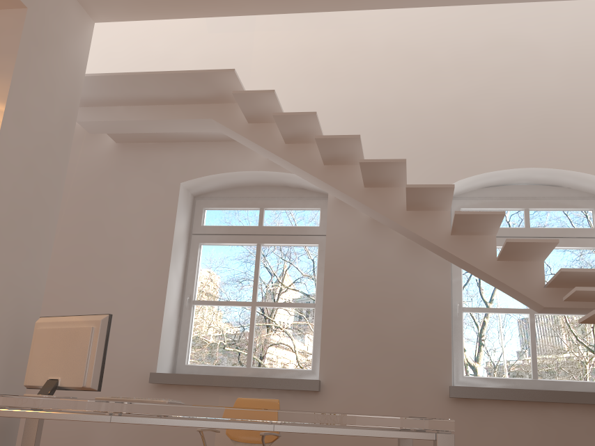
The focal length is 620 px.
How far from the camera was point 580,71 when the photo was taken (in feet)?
16.7

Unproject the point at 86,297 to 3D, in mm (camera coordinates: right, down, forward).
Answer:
(-1763, 625, 5235)

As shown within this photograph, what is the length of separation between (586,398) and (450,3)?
2.87 metres

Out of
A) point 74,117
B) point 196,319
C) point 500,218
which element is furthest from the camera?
point 196,319

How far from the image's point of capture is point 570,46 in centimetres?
517

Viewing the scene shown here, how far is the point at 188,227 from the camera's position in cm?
561

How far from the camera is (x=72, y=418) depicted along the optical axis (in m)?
2.65

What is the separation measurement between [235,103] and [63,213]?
6.35 feet

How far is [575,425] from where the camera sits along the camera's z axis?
4267 millimetres

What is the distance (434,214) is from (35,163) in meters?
2.60

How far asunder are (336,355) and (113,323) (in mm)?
1863

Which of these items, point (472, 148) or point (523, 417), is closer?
point (523, 417)

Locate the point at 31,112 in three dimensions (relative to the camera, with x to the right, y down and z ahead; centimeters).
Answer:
(-162, -67, 382)

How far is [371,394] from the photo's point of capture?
4579mm

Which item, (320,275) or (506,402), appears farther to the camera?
(320,275)

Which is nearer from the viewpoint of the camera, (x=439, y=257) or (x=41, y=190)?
(x=41, y=190)

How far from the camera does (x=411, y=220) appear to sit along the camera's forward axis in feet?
13.9

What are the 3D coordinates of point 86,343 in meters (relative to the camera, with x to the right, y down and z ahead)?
(-1.04, 0.59, 3.06)

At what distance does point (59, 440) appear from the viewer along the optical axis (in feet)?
16.1

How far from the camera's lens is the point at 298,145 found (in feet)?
15.0

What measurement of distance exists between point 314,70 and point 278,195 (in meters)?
1.17

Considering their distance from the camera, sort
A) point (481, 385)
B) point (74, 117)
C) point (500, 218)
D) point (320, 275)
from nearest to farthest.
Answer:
point (500, 218)
point (74, 117)
point (481, 385)
point (320, 275)

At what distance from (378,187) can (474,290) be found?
2.92 m
